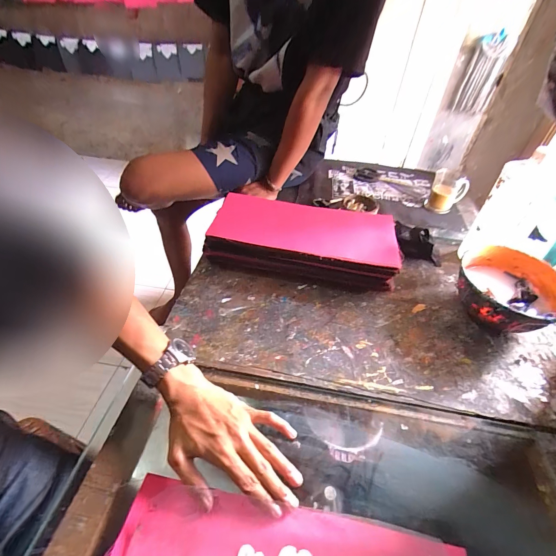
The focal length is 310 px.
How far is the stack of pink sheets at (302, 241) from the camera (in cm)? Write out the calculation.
Endpoints: (206, 231), (402, 260)
Real size ≈ 40.2 cm
Size in pixels = √((402 - 206)² + (260 - 231)²) = 198 px
Depth = focal length · real size / size in pixels = 310 · 40.2 / 198 = 62.9 cm
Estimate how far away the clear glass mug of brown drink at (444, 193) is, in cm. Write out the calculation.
Endpoints: (456, 170), (439, 214)
Real size ≈ 12.0 cm
Size in pixels = √((456 - 439)² + (214 - 170)²) = 47 px
Depth = focal length · real size / size in pixels = 310 · 12.0 / 47 = 79.1 cm
